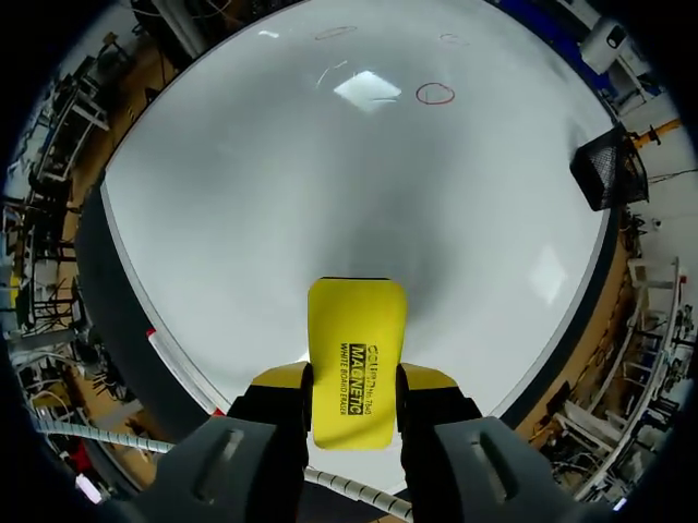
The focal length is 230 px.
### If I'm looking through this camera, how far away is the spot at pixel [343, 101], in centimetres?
16.8 cm

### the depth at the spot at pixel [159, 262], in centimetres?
16.3 cm

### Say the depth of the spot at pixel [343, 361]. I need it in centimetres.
10.7 cm

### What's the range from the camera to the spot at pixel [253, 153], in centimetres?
16.7 cm

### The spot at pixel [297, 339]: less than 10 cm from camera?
no

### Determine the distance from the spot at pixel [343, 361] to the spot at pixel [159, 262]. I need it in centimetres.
19.8 cm

